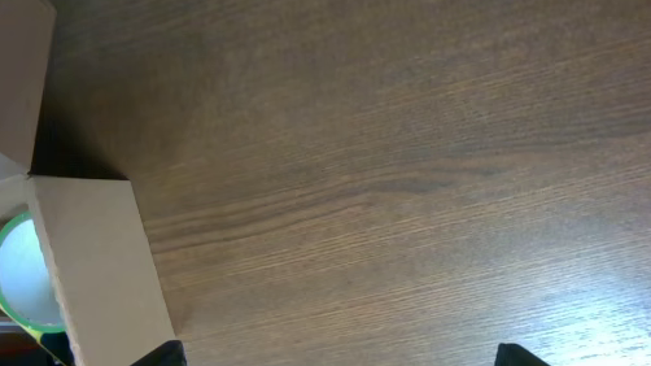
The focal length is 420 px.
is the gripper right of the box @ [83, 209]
yep
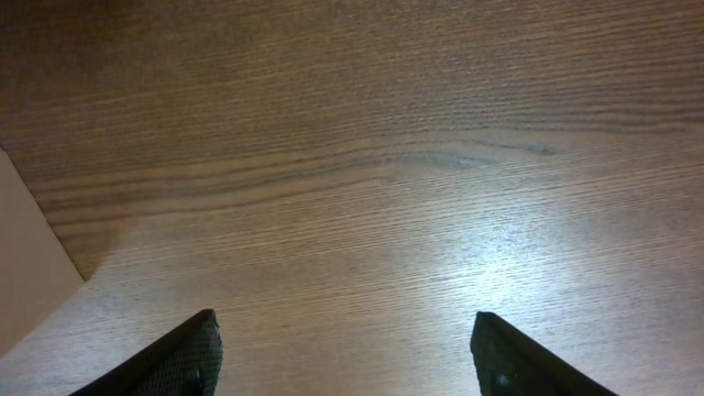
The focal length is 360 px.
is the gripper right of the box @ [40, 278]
yep
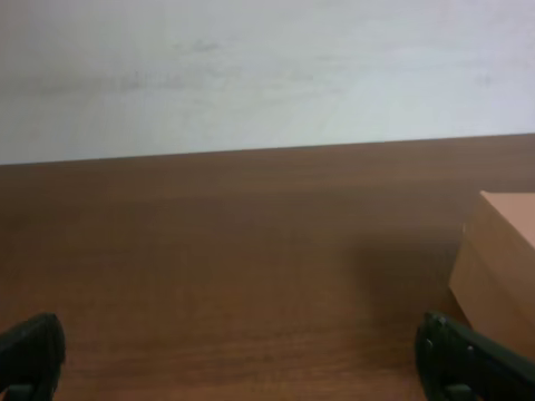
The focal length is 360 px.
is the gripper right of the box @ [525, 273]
nope
